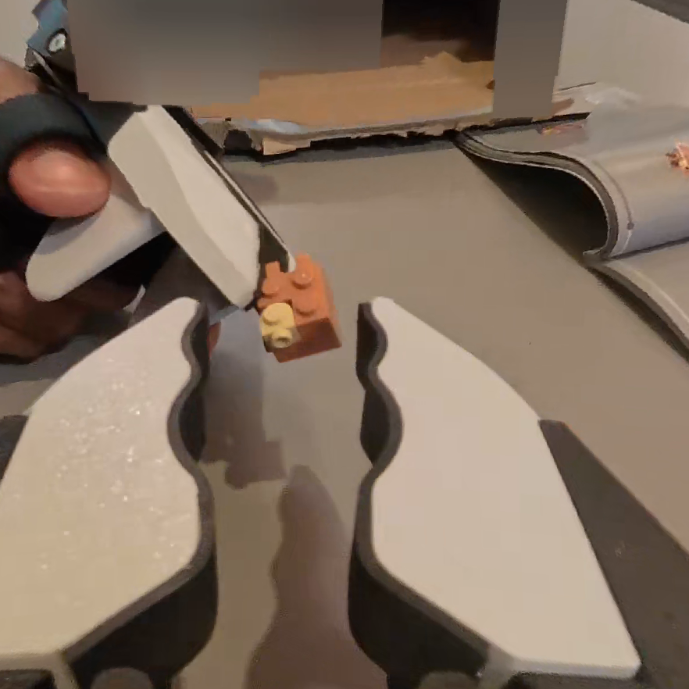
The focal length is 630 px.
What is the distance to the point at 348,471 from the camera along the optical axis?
0.22 m

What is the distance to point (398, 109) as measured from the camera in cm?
39.7

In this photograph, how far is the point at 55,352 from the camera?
0.805ft

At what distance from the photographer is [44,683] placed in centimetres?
5.8

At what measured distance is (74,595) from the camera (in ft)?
0.21

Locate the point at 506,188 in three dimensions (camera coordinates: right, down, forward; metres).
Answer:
(0.083, -0.082, 0.343)

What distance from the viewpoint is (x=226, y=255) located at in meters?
0.14

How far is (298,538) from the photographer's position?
197 millimetres

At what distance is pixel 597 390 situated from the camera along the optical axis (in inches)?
9.73

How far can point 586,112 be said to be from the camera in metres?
0.38
